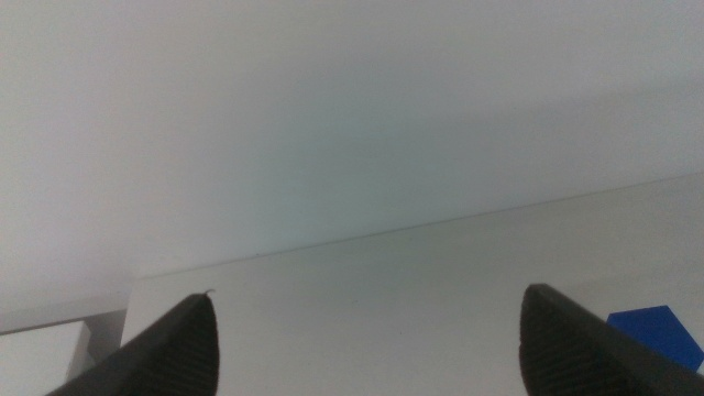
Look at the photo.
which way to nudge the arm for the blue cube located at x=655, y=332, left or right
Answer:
right
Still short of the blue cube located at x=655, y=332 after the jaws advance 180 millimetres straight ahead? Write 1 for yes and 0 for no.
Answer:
1
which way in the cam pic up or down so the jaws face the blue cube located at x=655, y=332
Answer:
down
